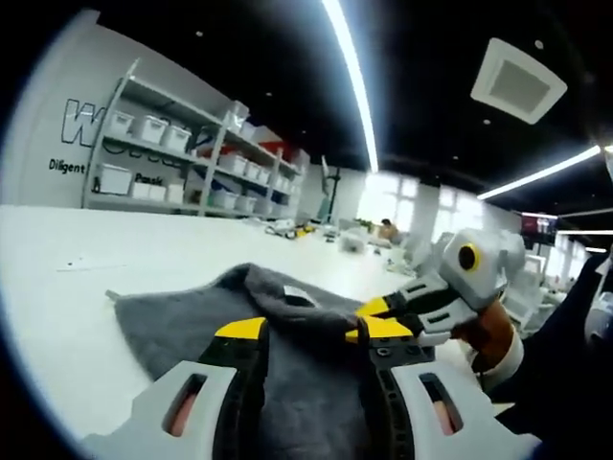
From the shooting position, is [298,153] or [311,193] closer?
[298,153]

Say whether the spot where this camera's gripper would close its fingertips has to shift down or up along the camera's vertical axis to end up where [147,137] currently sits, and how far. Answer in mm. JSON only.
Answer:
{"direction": "up", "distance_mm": 920}

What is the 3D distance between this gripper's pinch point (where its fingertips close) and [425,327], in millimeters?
107

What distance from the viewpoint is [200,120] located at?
2023 mm

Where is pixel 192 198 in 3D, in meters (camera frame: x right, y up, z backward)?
(-1.752, 0.464, -2.640)

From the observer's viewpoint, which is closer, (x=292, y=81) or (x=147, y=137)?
(x=147, y=137)

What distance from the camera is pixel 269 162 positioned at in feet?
12.694

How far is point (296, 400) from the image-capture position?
0.398 feet

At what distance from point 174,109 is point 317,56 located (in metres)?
1.825

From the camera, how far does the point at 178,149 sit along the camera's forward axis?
1.723 metres

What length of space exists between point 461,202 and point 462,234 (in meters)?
6.611

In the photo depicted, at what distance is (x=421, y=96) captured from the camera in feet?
7.034

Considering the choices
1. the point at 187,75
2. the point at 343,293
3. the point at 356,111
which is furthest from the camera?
the point at 356,111

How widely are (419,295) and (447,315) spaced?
0.125 ft

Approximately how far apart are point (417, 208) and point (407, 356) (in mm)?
6323

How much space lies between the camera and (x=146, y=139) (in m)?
1.305

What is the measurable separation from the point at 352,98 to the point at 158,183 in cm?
311.1

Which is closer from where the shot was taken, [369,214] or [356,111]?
[356,111]

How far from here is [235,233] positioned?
0.849m

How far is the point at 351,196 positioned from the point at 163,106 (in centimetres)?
545.4

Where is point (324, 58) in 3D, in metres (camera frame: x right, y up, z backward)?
(0.172, 2.125, -1.870)

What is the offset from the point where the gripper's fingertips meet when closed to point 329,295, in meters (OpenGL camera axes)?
(0.041, -0.077, -0.258)

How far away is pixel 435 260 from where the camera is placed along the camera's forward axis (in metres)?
1.091

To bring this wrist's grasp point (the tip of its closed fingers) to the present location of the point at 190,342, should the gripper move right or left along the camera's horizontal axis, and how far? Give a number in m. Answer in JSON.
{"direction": "left", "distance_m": 0.114}

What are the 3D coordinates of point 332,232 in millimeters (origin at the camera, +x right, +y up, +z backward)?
(165, -16, -1497)

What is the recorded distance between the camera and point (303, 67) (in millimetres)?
2107

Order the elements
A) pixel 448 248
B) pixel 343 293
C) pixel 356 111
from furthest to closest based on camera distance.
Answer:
pixel 356 111 > pixel 343 293 > pixel 448 248
